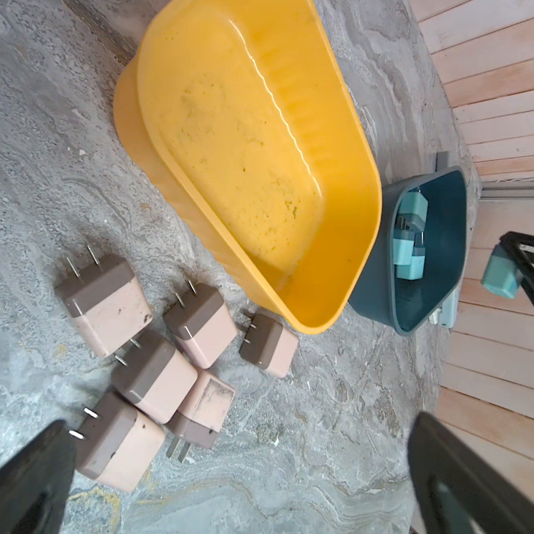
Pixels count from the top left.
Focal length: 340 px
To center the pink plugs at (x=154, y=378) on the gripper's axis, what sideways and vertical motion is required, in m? left: 0.055 m, then down: 0.088 m
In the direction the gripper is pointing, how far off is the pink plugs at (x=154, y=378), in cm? 9.6 cm
